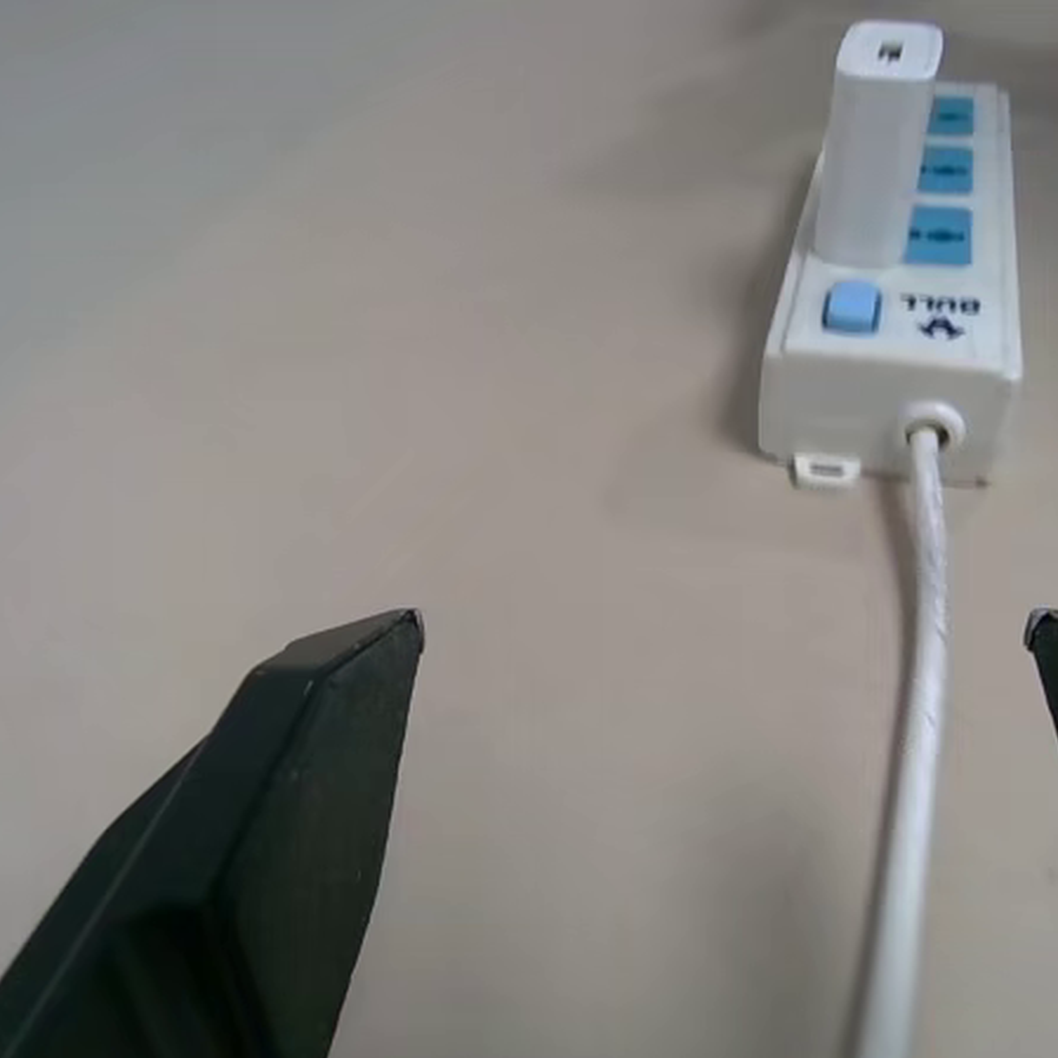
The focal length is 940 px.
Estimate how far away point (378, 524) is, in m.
0.22
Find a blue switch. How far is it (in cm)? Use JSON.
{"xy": [941, 241], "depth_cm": 22.6}
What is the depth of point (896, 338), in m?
0.20
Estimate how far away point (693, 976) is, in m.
0.14
